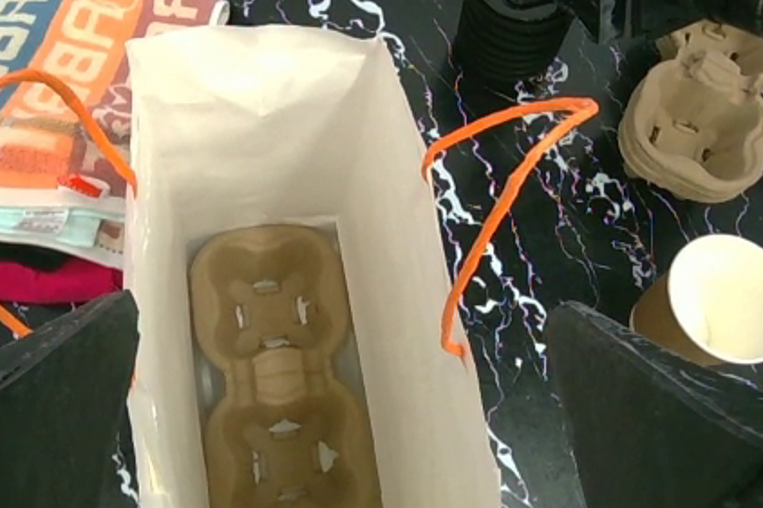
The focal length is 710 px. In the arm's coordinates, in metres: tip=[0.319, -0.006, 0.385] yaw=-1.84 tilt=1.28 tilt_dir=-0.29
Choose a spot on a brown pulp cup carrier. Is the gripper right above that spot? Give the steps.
Brown pulp cup carrier: pixel (290, 461)
Spot straight below the gripper: (313, 467)
Error right in the image ≈ -0.016 m
Error up in the image ≈ 0.003 m
Image right, in the arm's axes = (cos(yaw), sin(yaw)) = (cos(-1.84), sin(-1.84)) = (-0.266, -0.964)
Image up, in the arm's axes = (-sin(yaw), cos(yaw)) = (0.964, -0.266)
Move = error right · image right + error up · image up = -0.016 · (-0.266, -0.964) + 0.003 · (0.964, -0.266) = (0.007, 0.015) m
Target = tip + move = (0.319, -0.006) + (0.007, 0.015) = (0.326, 0.009) m
Distance to move = √(0.007² + 0.015²) = 0.017 m
Lined up (within 0.02 m)? 0.017 < 0.02, so yes
